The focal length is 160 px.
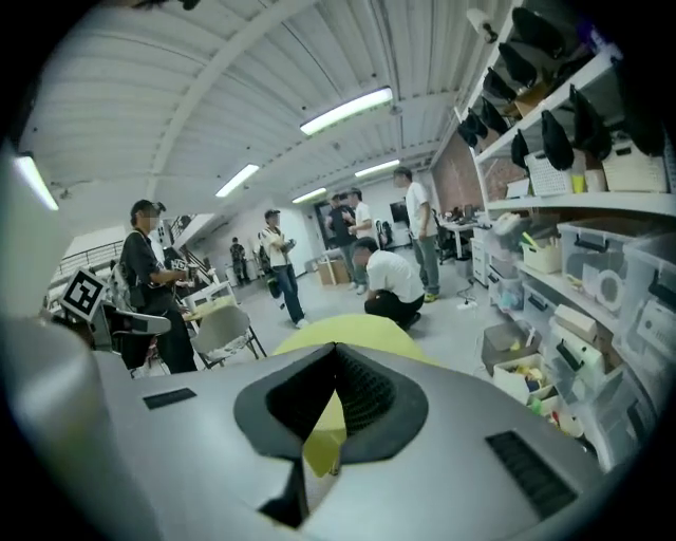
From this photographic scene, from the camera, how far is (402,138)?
2931mm

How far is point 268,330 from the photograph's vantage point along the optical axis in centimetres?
211.9

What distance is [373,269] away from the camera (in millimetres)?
1362

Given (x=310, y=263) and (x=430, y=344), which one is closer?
(x=430, y=344)

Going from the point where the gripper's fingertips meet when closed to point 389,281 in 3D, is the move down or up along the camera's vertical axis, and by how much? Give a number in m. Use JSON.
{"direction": "down", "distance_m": 0.070}

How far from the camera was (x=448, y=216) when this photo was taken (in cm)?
337.3

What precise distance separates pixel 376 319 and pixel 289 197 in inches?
206.72

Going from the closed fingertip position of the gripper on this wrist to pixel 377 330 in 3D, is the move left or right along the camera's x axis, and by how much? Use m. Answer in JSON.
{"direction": "right", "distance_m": 0.161}

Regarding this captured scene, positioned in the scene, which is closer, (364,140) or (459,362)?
(459,362)

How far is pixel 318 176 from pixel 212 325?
4.644 meters

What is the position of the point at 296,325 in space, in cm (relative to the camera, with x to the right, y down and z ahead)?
(-55.1, 79.4, 206.1)

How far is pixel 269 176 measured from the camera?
342.5 centimetres

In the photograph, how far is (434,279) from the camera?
173.3 centimetres

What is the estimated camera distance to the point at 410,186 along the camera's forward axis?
163.6 cm

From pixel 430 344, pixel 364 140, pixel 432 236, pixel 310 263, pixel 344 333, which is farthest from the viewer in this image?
pixel 310 263

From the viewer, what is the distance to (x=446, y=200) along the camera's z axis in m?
3.770

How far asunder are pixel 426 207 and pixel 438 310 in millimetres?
1123

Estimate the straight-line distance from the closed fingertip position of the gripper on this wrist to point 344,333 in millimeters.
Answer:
543

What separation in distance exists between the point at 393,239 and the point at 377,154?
2.754m

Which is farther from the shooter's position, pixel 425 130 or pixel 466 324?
pixel 425 130

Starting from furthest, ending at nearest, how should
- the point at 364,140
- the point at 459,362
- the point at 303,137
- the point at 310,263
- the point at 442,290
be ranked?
the point at 310,263, the point at 364,140, the point at 303,137, the point at 442,290, the point at 459,362

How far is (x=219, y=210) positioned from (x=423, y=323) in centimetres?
547.2

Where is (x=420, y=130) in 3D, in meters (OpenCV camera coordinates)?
(1.806, -2.950, 2.582)

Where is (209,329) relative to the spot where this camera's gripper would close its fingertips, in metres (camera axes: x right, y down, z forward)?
(-0.816, 0.347, 0.731)

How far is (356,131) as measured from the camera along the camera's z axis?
246.3 cm

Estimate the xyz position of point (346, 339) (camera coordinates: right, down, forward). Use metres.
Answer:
(0.037, 0.271, 0.568)

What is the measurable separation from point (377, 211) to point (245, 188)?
3.895 metres
